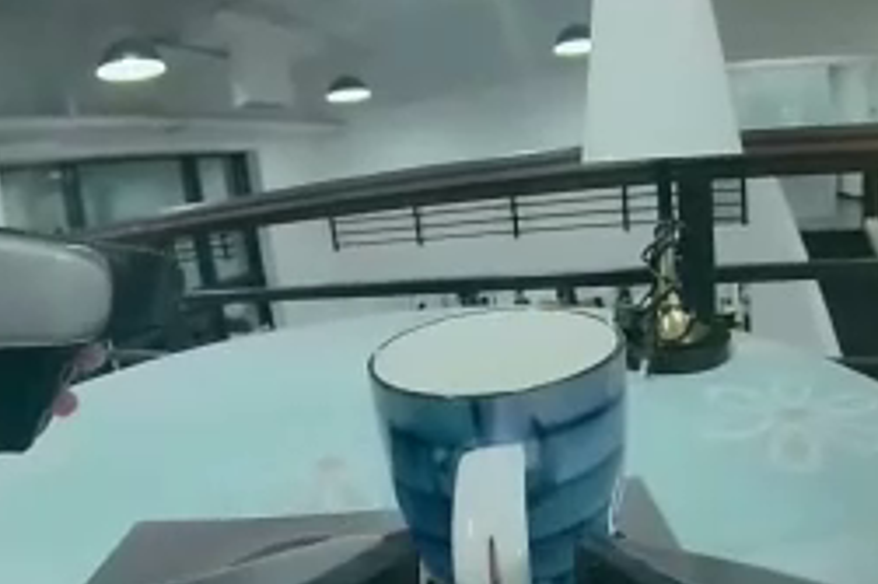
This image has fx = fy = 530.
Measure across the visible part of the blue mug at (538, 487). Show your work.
Real size ≈ 6.0 cm
Edge pixels: (397, 487), (617, 487)
Size in the image = 617 - 397 = 220 px
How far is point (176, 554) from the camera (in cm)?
19.0
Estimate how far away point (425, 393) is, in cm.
12.7
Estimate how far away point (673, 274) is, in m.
0.52
